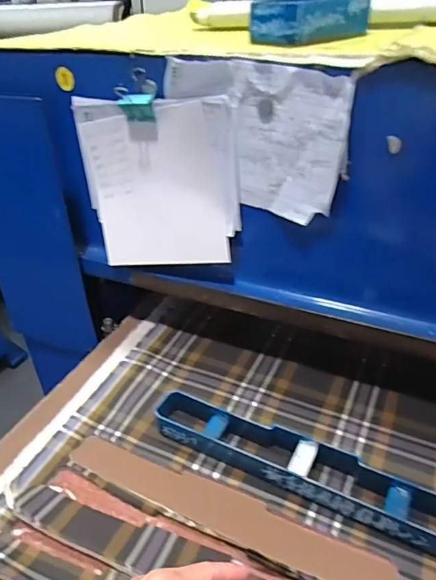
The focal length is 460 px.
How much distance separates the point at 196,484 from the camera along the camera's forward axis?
0.483m

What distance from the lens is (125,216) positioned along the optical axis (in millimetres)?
629

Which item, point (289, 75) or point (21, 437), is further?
point (21, 437)

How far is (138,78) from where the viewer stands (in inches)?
21.53

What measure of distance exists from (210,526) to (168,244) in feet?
1.176

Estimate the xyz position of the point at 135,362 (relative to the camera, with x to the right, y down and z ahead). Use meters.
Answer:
(-0.120, 0.106, 0.644)

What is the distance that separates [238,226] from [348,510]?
1.121ft

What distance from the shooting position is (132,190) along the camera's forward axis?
614mm

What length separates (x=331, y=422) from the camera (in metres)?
0.551

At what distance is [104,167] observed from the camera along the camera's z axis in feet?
2.022

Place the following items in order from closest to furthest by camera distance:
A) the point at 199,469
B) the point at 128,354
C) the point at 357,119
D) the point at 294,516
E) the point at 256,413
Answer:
the point at 294,516 < the point at 199,469 < the point at 256,413 < the point at 128,354 < the point at 357,119

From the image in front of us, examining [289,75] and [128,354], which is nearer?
[289,75]

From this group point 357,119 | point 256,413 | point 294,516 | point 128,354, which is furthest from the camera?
point 357,119

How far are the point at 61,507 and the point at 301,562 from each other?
9.99 inches

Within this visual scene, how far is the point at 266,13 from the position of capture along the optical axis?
49.0 centimetres

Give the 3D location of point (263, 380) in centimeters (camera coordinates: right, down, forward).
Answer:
(6.1, 12.5, 61.5)

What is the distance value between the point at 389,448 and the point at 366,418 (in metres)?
0.049

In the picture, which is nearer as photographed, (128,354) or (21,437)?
(21,437)

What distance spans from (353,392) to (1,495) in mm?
444

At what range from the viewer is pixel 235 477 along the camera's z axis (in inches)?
19.24

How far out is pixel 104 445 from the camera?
527mm

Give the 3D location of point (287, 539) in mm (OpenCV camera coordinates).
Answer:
(69, 248, 428)

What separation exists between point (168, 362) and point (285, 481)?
25.2 centimetres
